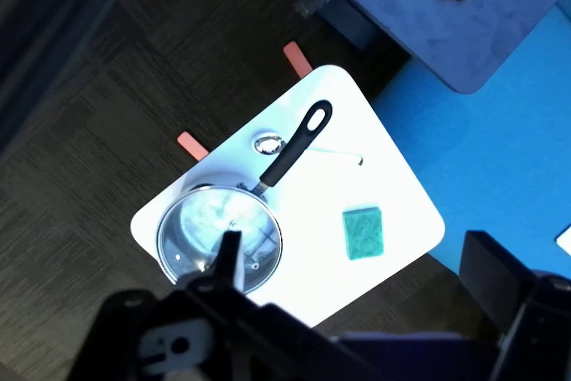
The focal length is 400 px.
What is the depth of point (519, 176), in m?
0.833
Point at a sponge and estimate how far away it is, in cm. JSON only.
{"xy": [363, 235], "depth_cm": 66.2}
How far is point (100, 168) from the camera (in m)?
1.210
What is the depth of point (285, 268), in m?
0.686
